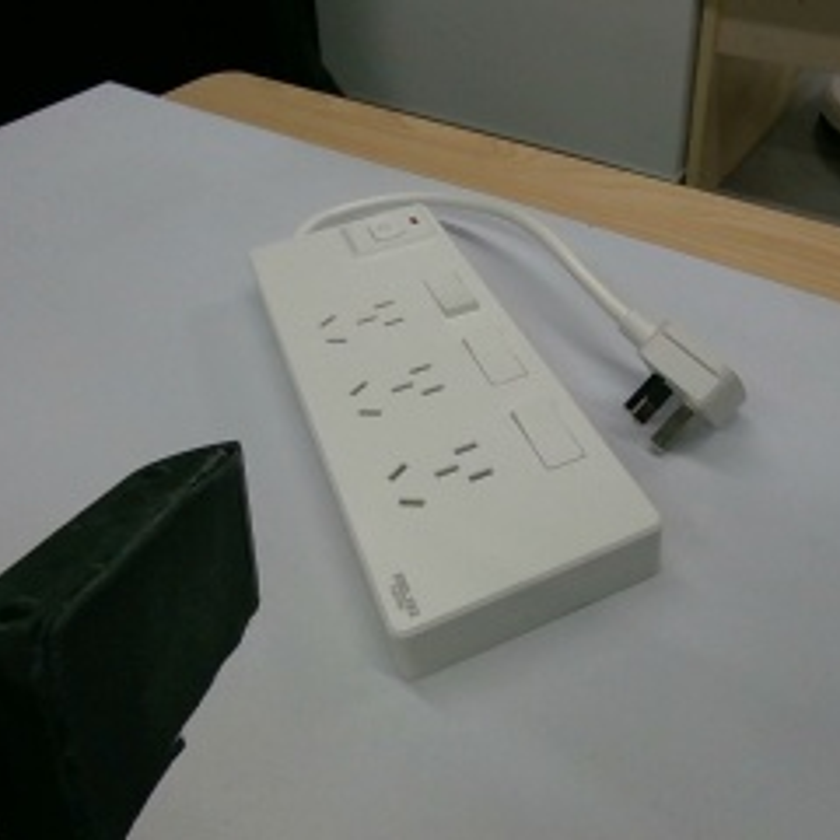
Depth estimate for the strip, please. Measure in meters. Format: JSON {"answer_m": 0.257}
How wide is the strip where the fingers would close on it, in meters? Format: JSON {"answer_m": 0.083}
